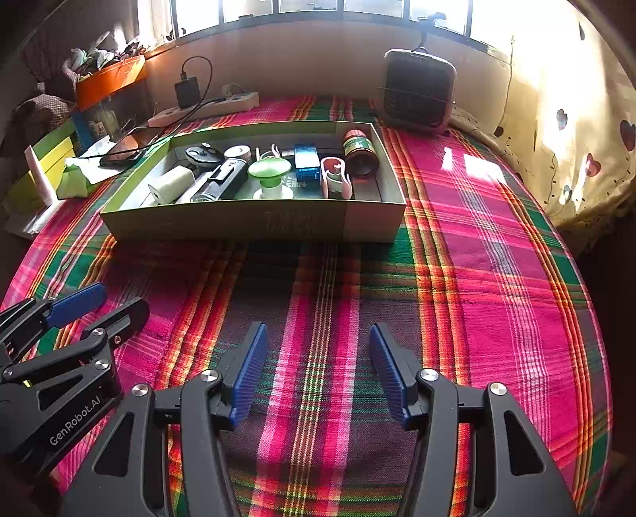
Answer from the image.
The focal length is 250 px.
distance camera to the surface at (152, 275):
151 mm
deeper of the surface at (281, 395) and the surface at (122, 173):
the surface at (122, 173)
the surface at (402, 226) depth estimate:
180 mm
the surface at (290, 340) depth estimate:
126 mm
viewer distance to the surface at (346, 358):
119 mm
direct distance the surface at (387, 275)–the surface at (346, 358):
61 mm
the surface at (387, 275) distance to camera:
151 mm
